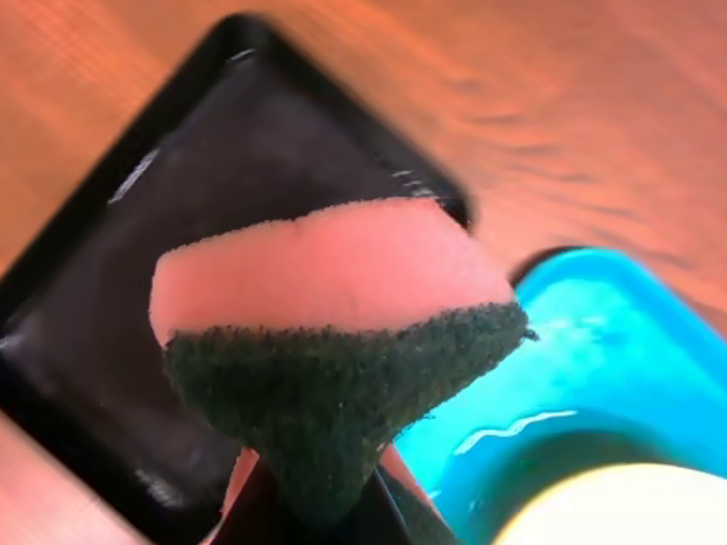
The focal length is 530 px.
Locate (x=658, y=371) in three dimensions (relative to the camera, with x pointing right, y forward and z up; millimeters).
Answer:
(186, 354, -63)

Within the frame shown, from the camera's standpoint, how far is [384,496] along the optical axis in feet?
0.238

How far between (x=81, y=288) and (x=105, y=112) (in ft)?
0.373

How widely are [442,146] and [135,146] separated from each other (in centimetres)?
19.3

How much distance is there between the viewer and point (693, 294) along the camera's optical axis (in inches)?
14.17

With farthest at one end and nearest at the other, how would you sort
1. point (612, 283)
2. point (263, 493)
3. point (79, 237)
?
point (612, 283) → point (79, 237) → point (263, 493)

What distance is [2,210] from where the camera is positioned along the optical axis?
32.2 cm

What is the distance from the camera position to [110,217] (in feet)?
1.066

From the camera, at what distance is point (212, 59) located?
326mm

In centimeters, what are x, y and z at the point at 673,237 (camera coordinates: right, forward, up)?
(19.7, 35.9, 2.2)

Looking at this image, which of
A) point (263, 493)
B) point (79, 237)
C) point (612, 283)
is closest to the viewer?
point (263, 493)

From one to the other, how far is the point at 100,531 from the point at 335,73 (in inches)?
13.09

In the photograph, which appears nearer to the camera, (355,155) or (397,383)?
(397,383)

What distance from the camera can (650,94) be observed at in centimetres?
35.9

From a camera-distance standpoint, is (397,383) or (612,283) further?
(612,283)

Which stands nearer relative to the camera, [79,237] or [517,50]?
[79,237]

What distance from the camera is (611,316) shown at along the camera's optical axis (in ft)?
1.154

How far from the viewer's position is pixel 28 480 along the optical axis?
1.057ft

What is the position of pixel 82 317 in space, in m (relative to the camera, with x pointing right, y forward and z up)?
(-0.179, 0.323, -0.029)

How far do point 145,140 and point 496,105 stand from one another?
223 mm

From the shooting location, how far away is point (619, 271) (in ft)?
1.127

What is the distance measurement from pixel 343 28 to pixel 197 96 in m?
0.102

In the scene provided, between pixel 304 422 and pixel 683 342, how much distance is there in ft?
1.160
